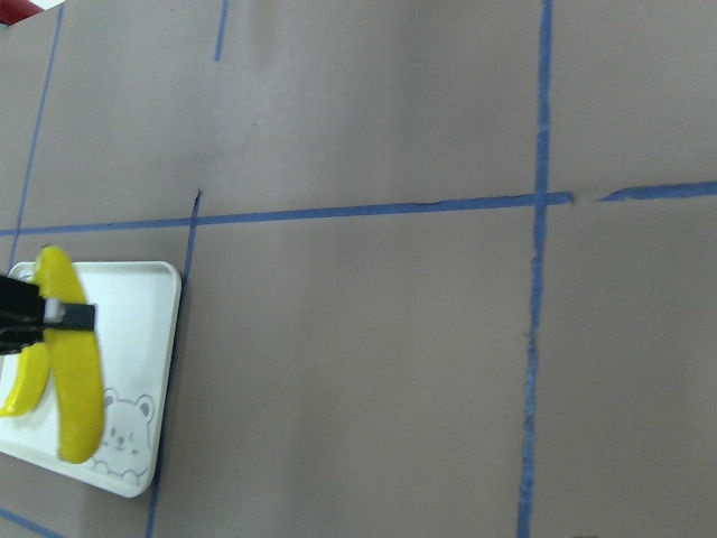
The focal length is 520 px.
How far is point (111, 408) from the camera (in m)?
0.636
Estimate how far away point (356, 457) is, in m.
0.461
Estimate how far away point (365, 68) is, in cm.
53.3
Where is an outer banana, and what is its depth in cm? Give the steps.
Location: (30, 380)
Edge pixels: (16, 378), (43, 387)
Size in pixels = sqrt((43 - 16)^2 + (387 - 378)^2) = 28 px
Physical size ≈ 3.6 cm
Distance = focal length * physical size / size in pixels = 520 * 3.6 / 28 = 66.9 cm
